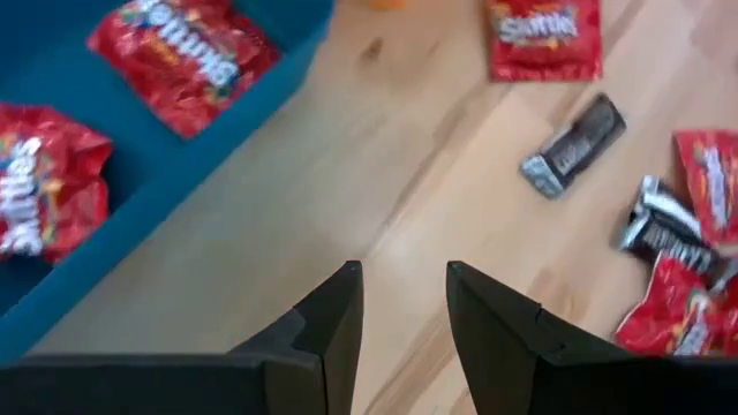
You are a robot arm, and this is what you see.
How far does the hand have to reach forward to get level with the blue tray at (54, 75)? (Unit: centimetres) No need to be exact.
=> 11 centimetres
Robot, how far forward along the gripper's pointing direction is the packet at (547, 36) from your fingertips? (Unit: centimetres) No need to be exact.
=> 17 centimetres
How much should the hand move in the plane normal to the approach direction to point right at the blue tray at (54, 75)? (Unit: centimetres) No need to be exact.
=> 18 centimetres to the left and 6 centimetres up
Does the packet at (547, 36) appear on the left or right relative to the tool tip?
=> Right
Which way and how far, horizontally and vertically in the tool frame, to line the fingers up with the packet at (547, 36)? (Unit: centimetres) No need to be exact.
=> 10 centimetres to the right and 8 centimetres up
